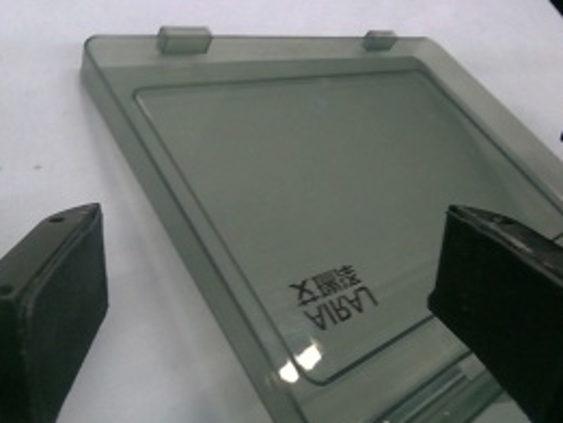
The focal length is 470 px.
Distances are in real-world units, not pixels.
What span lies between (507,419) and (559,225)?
12.8cm

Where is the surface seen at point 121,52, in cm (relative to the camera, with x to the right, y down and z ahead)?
(-5.6, -5.5, 15.9)

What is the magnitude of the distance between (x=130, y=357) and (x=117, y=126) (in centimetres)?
7.0

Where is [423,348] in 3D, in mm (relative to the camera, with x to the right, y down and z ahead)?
(48, 47, 165)

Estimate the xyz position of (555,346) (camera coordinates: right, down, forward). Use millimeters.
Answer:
(40, 20, 73)

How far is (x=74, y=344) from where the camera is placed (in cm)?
7.6

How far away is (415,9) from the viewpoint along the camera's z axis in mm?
311

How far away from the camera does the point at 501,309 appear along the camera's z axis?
0.09 m

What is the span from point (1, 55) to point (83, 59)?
0.080 feet

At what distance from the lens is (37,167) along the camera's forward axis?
0.12 metres

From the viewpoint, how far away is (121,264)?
125 mm

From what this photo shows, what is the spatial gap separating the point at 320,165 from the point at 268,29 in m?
0.07

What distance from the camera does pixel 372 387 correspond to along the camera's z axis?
147 millimetres

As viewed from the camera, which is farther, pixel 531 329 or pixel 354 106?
pixel 354 106

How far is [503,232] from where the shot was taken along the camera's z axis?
8.9 centimetres

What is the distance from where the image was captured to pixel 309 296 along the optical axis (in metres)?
0.15

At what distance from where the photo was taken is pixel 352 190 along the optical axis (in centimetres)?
19.0

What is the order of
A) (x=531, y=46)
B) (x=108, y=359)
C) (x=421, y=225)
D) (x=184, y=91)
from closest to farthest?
(x=108, y=359)
(x=184, y=91)
(x=421, y=225)
(x=531, y=46)

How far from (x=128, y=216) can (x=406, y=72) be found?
0.603 feet

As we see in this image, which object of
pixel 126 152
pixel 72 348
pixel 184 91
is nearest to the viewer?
pixel 72 348

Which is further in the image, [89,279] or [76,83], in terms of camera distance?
[76,83]

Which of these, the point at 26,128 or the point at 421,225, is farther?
the point at 421,225

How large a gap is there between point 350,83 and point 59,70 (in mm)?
132
